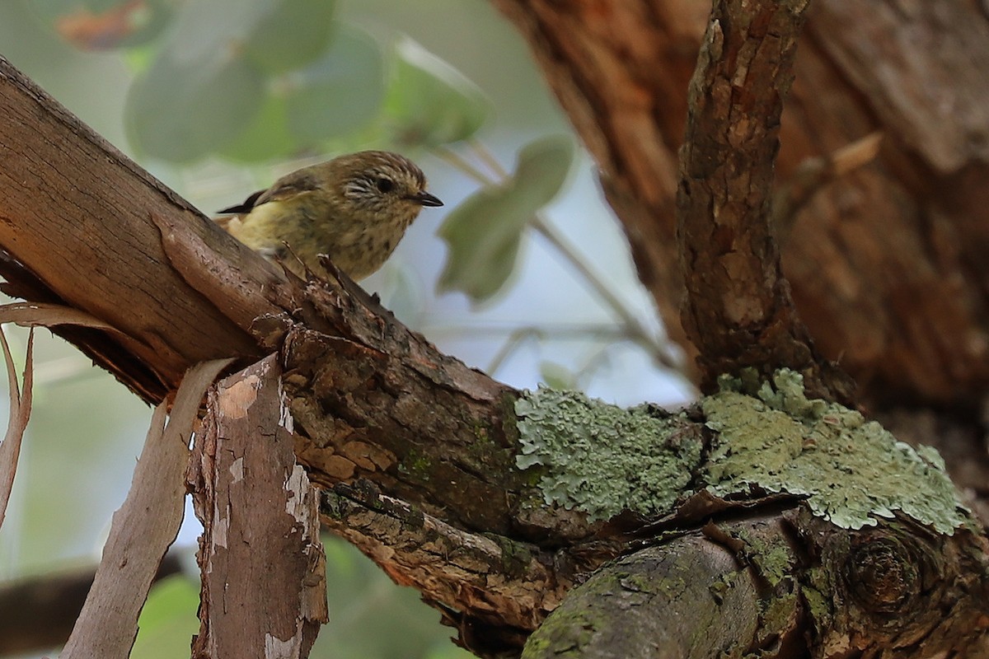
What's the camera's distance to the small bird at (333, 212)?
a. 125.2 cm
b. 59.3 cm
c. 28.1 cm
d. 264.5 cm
b
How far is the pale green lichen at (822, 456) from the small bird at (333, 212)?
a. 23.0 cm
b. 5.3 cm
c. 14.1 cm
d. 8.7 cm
a
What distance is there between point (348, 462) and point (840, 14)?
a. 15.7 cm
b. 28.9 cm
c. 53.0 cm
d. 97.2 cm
b
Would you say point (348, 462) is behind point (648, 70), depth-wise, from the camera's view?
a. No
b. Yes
a
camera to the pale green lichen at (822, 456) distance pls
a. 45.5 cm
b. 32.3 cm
a
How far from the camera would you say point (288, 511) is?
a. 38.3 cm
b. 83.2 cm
a
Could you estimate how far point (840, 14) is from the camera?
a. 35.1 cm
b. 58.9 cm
b
